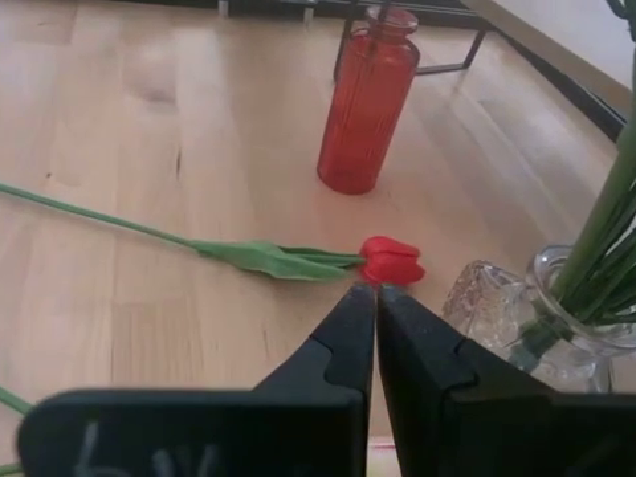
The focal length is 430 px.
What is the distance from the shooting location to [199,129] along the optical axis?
0.369m

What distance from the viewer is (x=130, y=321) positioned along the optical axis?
246 millimetres

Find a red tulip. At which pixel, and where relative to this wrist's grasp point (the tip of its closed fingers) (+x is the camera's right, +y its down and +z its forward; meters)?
(386, 259), offset (0.030, -0.005, 0.169)

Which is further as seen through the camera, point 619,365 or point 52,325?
point 619,365

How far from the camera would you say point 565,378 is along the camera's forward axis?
0.525 feet

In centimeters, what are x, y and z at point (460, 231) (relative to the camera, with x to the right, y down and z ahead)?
(11.5, -0.6, 34.4)

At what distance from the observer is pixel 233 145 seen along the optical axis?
0.364m

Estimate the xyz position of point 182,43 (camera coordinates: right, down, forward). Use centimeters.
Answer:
(-14.3, -20.7, 45.8)

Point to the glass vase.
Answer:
(531,312)

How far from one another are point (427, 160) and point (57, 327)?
12.42 inches

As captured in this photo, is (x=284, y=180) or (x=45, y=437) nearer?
(x=45, y=437)

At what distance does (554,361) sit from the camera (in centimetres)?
15.8

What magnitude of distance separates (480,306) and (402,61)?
16.8 centimetres

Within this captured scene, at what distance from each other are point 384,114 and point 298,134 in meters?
0.115

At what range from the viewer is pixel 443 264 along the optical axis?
0.317m

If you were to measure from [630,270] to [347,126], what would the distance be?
0.217 meters

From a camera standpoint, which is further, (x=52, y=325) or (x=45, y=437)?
(x=52, y=325)

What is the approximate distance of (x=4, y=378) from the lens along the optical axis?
8.48 inches

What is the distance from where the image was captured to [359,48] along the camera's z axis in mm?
278
